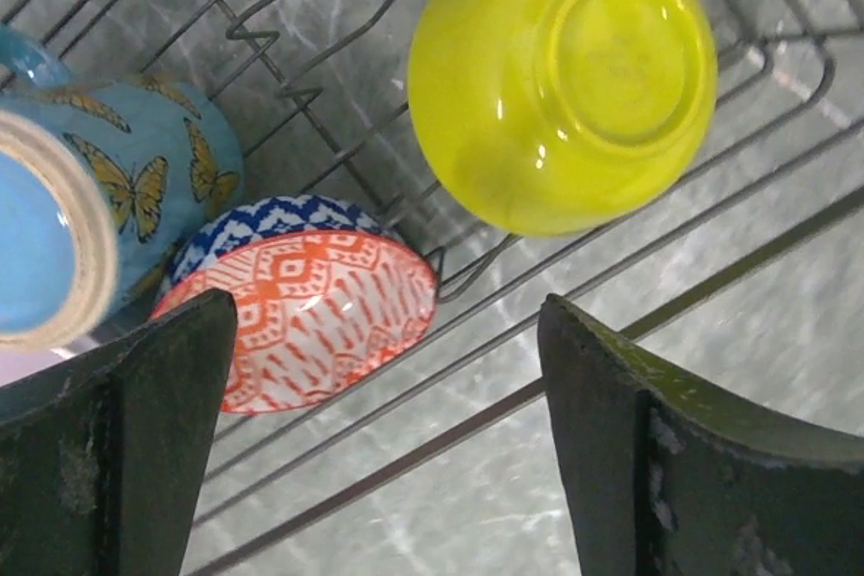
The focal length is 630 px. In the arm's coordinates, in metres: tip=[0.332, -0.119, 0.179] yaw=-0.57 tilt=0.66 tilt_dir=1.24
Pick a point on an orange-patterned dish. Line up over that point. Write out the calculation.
Orange-patterned dish: at (331, 289)
Going straight down, the gripper lands at: (459, 182)
Gap right in the image ≈ -0.036 m
Gap up in the image ≈ -0.025 m
Image right, in the arm's axes = (cos(yaw), sin(yaw)) = (cos(-0.57), sin(-0.57)) = (0.842, -0.540)
Image up, in the arm's axes = (-sin(yaw), cos(yaw)) = (0.540, 0.842)
Move = gap right × image right + gap up × image up = -0.036 × (0.842, -0.540) + (-0.025) × (0.540, 0.842) = (-0.044, -0.002) m
Goal = tip + move = (0.332, -0.119) + (-0.044, -0.002) = (0.288, -0.121) m
Length of the move = √((-0.044)² + (-0.002)²) = 0.044 m
Lined up to begin with (within 0.02 m)? 0.044 ≥ 0.02, so no
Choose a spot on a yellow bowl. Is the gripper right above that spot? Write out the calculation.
Yellow bowl: at (564, 62)
Going straight down, the gripper lands at: (459, 182)
Gap right in the image ≈ 0.040 m
Gap up in the image ≈ 0.056 m
Image right, in the arm's axes = (cos(yaw), sin(yaw)) = (cos(-0.57), sin(-0.57)) = (0.842, -0.540)
Image up, in the arm's axes = (-sin(yaw), cos(yaw)) = (0.540, 0.842)
Move = gap right × image right + gap up × image up = 0.040 × (0.842, -0.540) + 0.056 × (0.540, 0.842) = (0.064, 0.026) m
Goal = tip + move = (0.332, -0.119) + (0.064, 0.026) = (0.396, -0.093) m
Length of the move = √(0.064² + 0.026²) = 0.069 m
Lined up (within 0.02 m)? 0.069 ≥ 0.02, so no
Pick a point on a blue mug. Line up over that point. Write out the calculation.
Blue mug: at (47, 186)
Going straight down, the gripper lands at: (459, 182)
Gap right in the image ≈ -0.109 m
Gap up in the image ≈ 0.018 m
Image right, in the arm's axes = (cos(yaw), sin(yaw)) = (cos(-0.57), sin(-0.57)) = (0.842, -0.540)
Image up, in the arm's axes = (-sin(yaw), cos(yaw)) = (0.540, 0.842)
Move = gap right × image right + gap up × image up = -0.109 × (0.842, -0.540) + 0.018 × (0.540, 0.842) = (-0.082, 0.074) m
Goal = tip + move = (0.332, -0.119) + (-0.082, 0.074) = (0.250, -0.045) m
Length of the move = √((-0.082)² + 0.074²) = 0.110 m
Lined up to begin with (within 0.02 m)? 0.110 ≥ 0.02, so no
